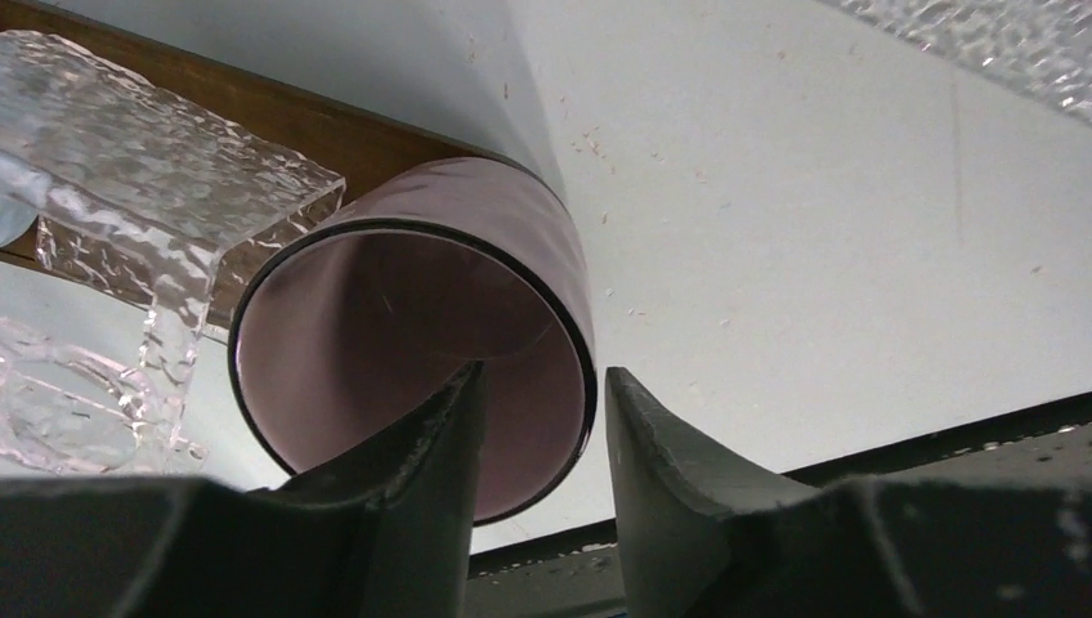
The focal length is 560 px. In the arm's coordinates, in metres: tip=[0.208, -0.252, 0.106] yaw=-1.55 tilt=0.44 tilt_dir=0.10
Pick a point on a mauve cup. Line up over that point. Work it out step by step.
Mauve cup: pixel (388, 335)
Where the gripper would land: (555, 259)
Offset right in the picture ≈ -0.058 m
Offset up in the picture ≈ -0.012 m
Picture right, in the arm's axes = (cos(yaw), sin(yaw)) = (cos(-1.55), sin(-1.55)) = (0.021, -1.000)
Picture up, in the arm's axes = (-sin(yaw), cos(yaw)) = (1.000, 0.021)
Move = offset right * picture right + offset up * picture up = -0.058 * (0.021, -1.000) + (-0.012) * (1.000, 0.021) = (-0.013, 0.058) m
New position = tip + move = (0.208, -0.252) + (-0.013, 0.058) = (0.195, -0.194) m
Distance to move = sqrt((-0.013)^2 + 0.058^2) = 0.059 m
Lined up already (within 0.02 m)? 0.059 >= 0.02, so no
